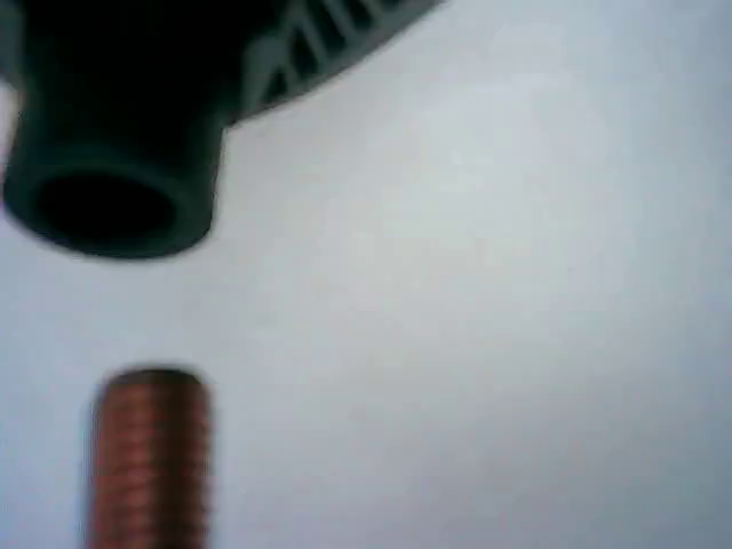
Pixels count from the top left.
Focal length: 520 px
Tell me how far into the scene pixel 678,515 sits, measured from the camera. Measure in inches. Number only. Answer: 8.5
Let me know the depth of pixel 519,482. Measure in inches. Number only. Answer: 8.7
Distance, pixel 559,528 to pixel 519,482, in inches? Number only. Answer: 0.9
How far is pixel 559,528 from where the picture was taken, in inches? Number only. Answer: 8.2
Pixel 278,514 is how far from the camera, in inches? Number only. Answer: 8.0
